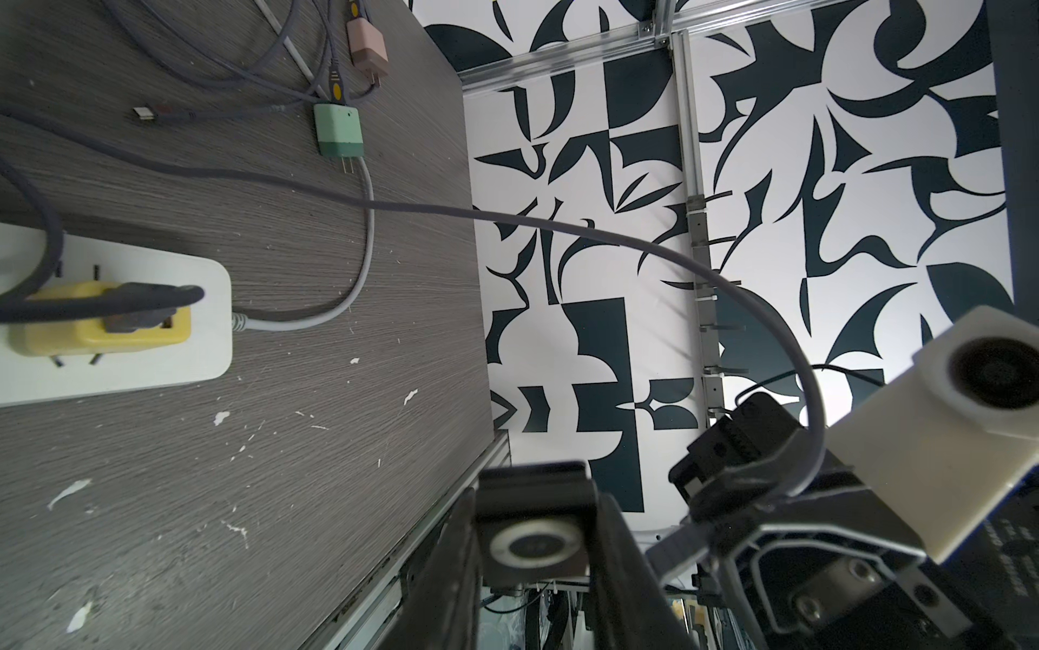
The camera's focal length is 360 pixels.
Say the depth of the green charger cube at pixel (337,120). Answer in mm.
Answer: Close to 361 mm.
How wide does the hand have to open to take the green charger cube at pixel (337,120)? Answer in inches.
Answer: It's about 1.7 in across.
